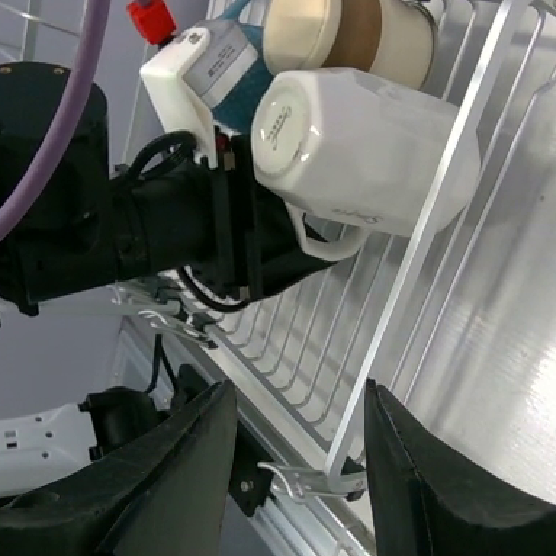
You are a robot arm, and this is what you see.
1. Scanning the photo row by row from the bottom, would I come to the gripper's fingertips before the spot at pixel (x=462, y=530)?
No.
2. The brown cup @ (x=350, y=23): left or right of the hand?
I'm going with right.
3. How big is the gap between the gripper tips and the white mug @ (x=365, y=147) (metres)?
I'd put it at 0.164 metres.
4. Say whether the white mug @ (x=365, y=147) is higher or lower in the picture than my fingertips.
In the picture, the white mug @ (x=365, y=147) appears higher than the fingertips.
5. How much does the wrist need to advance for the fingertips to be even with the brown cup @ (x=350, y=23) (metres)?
About 0.244 metres.
